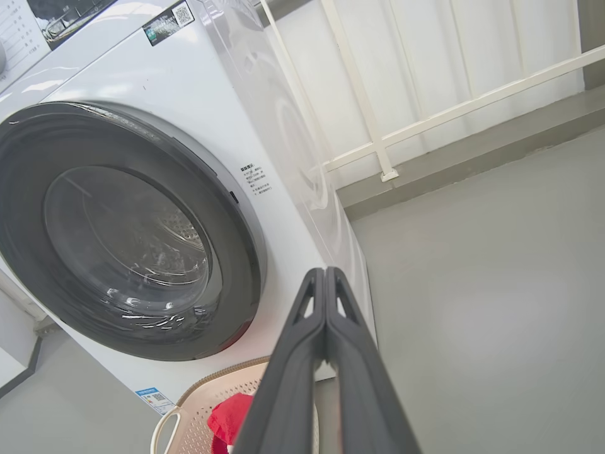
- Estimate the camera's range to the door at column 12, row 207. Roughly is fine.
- 0.49 meters
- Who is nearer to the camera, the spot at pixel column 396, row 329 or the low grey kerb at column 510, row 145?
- The spot at pixel column 396, row 329
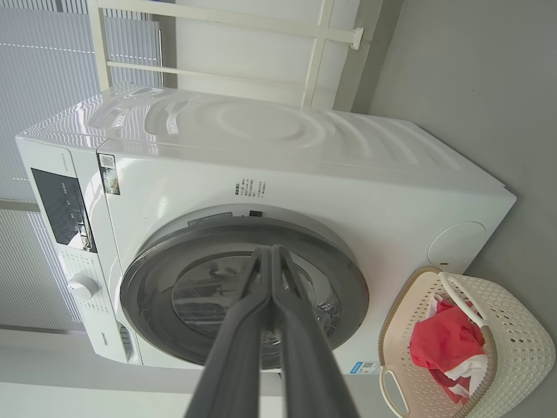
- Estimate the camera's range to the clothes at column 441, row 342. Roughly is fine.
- 0.48 meters
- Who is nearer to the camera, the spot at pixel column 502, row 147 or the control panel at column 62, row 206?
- The control panel at column 62, row 206
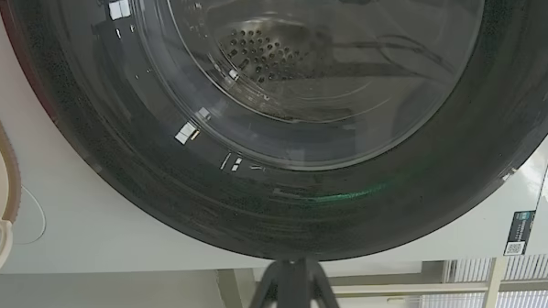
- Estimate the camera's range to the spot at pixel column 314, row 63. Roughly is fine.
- 0.44 meters
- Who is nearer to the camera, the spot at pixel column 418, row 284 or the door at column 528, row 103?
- The door at column 528, row 103
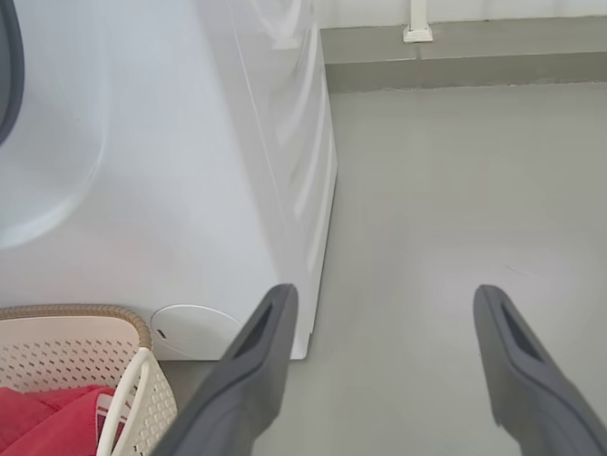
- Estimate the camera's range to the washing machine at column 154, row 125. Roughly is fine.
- 0.31 meters
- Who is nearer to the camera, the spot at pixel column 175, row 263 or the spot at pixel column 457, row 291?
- The spot at pixel column 175, row 263
